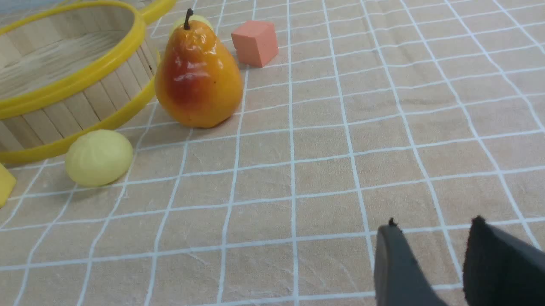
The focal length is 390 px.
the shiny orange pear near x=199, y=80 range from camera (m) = 0.322
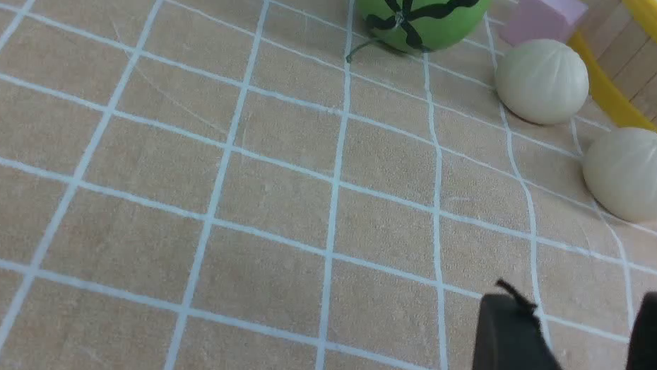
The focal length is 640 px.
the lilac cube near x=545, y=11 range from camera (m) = 0.382
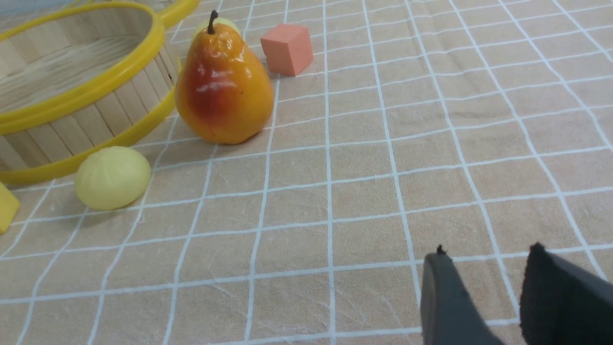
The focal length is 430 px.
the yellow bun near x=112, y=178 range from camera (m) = 0.317
